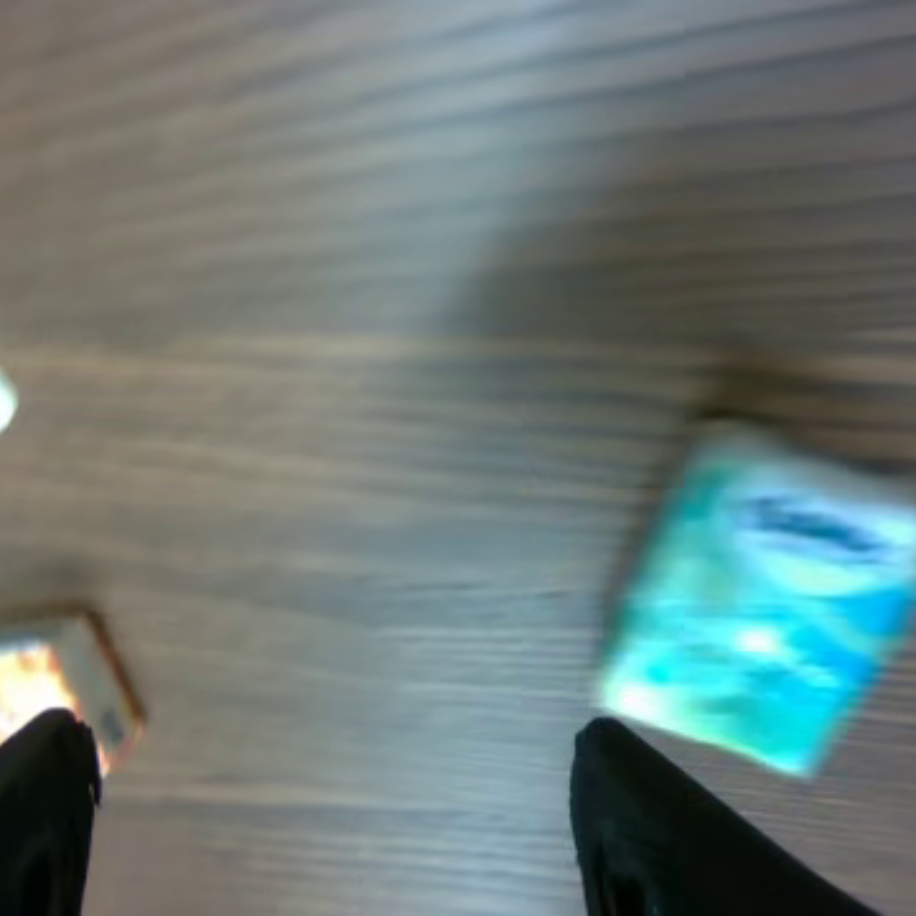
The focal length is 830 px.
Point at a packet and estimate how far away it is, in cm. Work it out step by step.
Location: (792, 568)
Endpoints: (718, 743), (830, 464)
Size in the image = sqrt((830 - 718)**2 + (743 - 464)**2) = 301 px
Physical size ~ 7.1 cm
Distance from the camera = focal length * physical size / size in the image = 830 * 7.1 / 301 = 19.6 cm
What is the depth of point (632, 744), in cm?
8.5
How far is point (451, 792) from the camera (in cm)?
27.0
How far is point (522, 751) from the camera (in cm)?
25.5
